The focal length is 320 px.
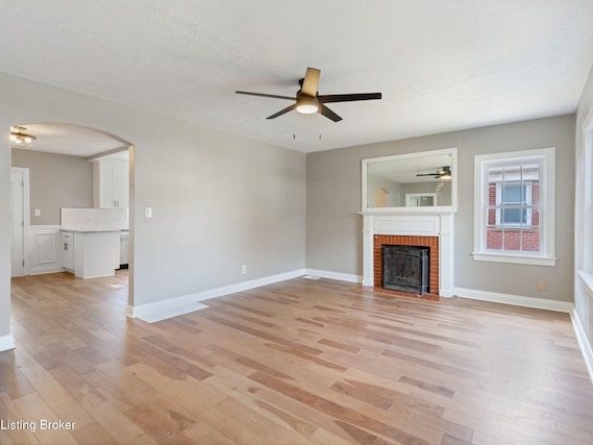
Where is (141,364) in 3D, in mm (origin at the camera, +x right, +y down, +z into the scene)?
(-1314, 1198, 2692)

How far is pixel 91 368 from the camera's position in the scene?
2597 millimetres

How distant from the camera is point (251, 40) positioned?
2.45m

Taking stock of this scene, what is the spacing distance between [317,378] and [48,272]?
695 centimetres

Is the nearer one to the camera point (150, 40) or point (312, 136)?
point (150, 40)

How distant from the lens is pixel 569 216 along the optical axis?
4.24 metres

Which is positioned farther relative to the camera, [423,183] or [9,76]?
[423,183]

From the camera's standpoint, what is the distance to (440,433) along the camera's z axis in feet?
6.15

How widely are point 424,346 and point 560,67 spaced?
9.23 ft

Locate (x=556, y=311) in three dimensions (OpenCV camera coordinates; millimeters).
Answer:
(3421, 1171, 4296)

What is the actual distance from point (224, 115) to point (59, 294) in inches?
150

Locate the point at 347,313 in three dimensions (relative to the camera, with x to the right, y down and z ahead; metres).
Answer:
(0.66, 1.17, 4.16)

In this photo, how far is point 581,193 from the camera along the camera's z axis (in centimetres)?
346

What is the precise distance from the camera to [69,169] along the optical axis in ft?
23.0

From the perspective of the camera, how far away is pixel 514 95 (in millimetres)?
3542

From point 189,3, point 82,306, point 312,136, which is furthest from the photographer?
point 312,136

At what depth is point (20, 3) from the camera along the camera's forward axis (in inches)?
79.6

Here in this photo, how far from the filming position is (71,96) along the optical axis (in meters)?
3.38

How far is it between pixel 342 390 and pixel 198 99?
3.28 meters

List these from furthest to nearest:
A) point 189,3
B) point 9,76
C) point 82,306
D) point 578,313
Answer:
point 82,306
point 578,313
point 9,76
point 189,3

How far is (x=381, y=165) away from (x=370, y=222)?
104 centimetres

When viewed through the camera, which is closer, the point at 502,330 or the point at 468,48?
the point at 468,48

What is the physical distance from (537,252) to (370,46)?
3.82 meters
